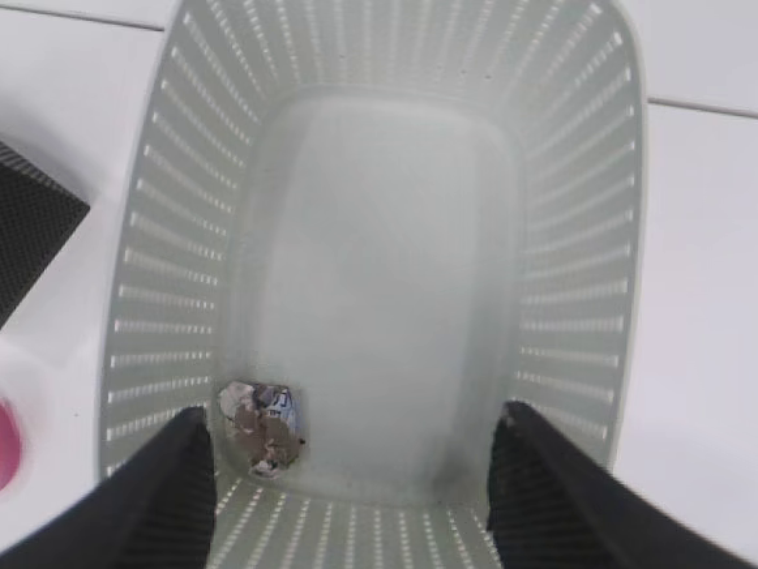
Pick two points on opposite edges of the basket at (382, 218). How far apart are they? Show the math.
Real size ≈ 15.9 cm
Edges: (111, 302), (632, 317)
Apparent size = sqrt((632 - 111)^2 + (317 - 302)^2) = 521 px
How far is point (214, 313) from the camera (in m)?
0.274
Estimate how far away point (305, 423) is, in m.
0.280
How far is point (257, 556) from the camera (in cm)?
21.5
